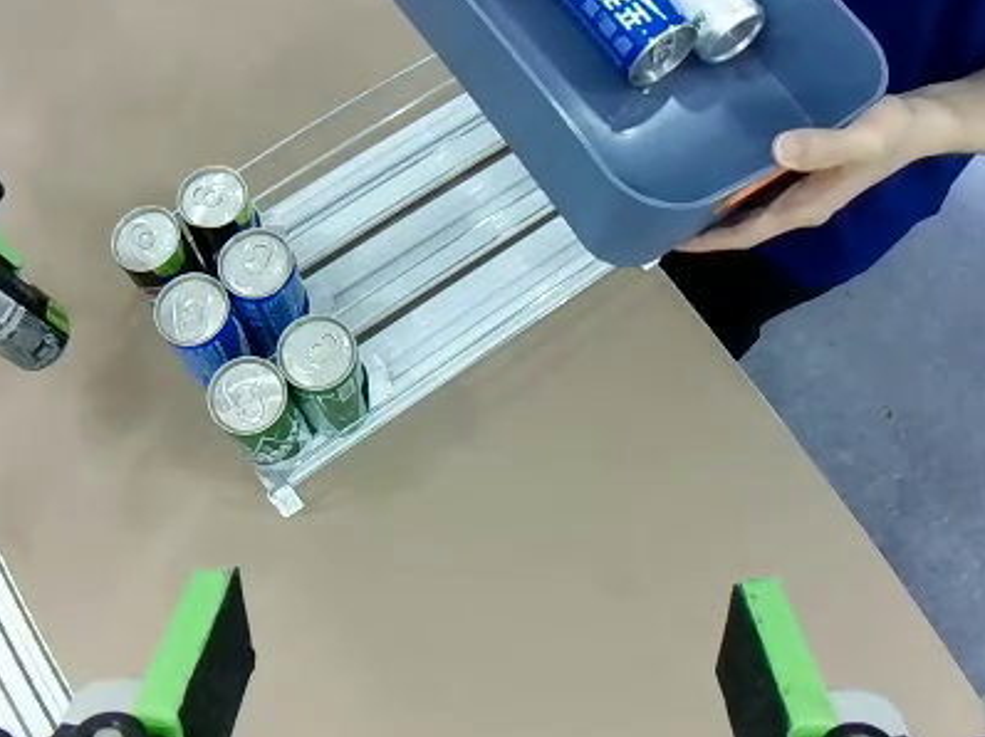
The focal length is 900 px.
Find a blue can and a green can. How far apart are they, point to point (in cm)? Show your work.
Blue can: at (261, 275), depth ≈ 58.4 cm
Green can: at (315, 352), depth ≈ 56.9 cm
Gap across the image ≈ 6.5 cm
Depth gap = 58.4 − 56.9 = 1.5 cm
Straight-line distance = √(gap across the image² + depth gap²) = √(6.5² + 1.5²) = 6.7 cm
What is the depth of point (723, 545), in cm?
67.6
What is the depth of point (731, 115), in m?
0.535
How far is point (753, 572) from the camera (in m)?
0.670
